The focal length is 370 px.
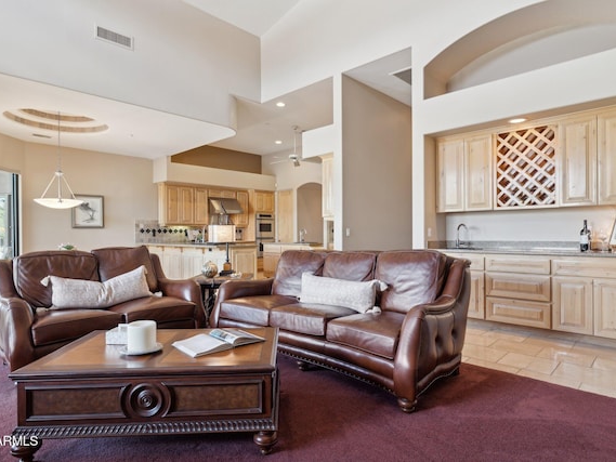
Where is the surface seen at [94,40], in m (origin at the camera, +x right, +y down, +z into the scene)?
(-2.59, -2.32, 4.49)

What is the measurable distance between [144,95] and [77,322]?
3.35 m

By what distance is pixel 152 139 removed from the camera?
260 inches

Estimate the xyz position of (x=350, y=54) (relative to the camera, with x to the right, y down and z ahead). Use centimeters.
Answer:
(59, -246, 517)

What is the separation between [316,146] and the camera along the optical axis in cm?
563

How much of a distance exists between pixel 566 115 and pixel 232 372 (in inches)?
166

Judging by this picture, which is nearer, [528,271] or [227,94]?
[528,271]

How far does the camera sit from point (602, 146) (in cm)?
374

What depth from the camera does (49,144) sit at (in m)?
6.93

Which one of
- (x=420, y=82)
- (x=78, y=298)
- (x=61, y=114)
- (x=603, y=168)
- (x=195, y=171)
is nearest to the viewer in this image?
(x=78, y=298)

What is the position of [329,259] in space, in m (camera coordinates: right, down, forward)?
(0.20, 0.27, 3.49)

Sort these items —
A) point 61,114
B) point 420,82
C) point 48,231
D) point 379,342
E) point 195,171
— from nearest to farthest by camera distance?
1. point 379,342
2. point 420,82
3. point 61,114
4. point 48,231
5. point 195,171

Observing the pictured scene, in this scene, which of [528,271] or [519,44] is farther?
[519,44]

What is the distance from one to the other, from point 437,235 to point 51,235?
6958 mm

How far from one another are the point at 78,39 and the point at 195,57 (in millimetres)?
1571

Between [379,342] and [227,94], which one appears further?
[227,94]

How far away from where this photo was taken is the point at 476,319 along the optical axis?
4.29m

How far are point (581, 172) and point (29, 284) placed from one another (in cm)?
537

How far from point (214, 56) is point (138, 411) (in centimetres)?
537

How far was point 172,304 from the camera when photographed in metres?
3.28

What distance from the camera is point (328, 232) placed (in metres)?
7.18

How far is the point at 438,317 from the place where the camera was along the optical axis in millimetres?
2375

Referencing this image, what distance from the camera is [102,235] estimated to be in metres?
7.69
